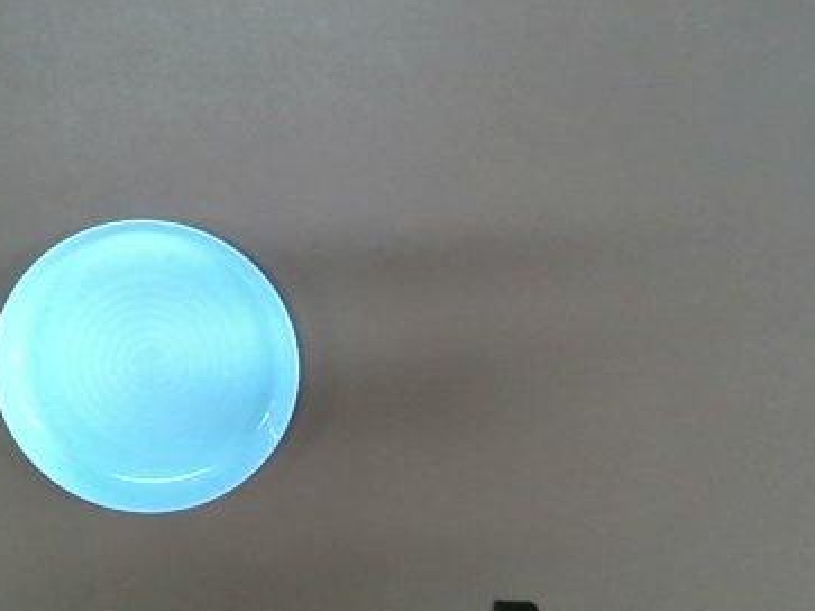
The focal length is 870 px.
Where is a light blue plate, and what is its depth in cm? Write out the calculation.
Pixel: (147, 367)
Endpoints: (145, 221), (145, 513)
Size in the image = 513 - 221 = 292 px
Real size ~ 18.4 cm
Depth = focal length * real size / size in the image = 870 * 18.4 / 292 = 54.8 cm
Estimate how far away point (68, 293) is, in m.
0.532
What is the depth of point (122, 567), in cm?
56.9
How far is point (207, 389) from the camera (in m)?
0.547
